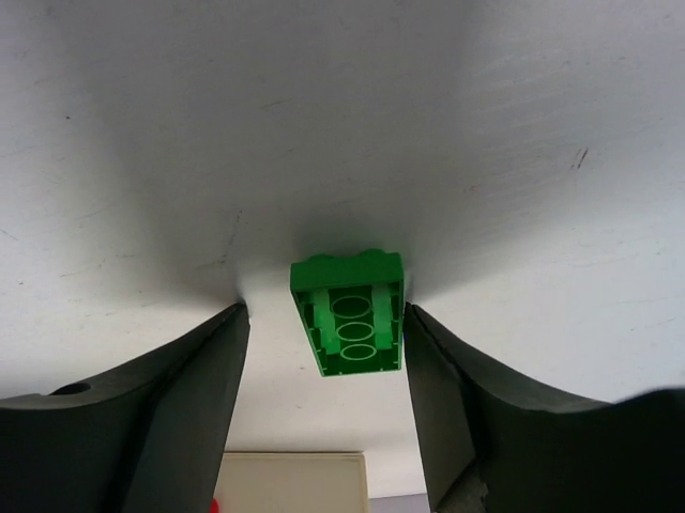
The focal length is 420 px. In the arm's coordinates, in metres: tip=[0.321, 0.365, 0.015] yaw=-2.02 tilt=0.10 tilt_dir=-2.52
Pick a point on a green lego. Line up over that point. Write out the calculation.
Green lego: at (348, 315)
Going straight down, the gripper lands at: (325, 309)
Offset right in the picture ≈ 0.006 m
Offset up in the picture ≈ 0.014 m
Picture right, in the arm's axes = (cos(yaw), sin(yaw)) = (cos(-2.02), sin(-2.02)) = (-0.434, -0.901)
Picture up, in the arm's axes = (-sin(yaw), cos(yaw)) = (0.901, -0.434)
Move = offset right × picture right + offset up × picture up = 0.006 × (-0.434, -0.901) + 0.014 × (0.901, -0.434) = (0.010, -0.011) m
New position = tip + move = (0.321, 0.365) + (0.010, -0.011) = (0.331, 0.354) m
Distance to move = √(0.010² + (-0.011)²) = 0.015 m
Lined up already (within 0.02 m)? 0.015 < 0.02, so yes
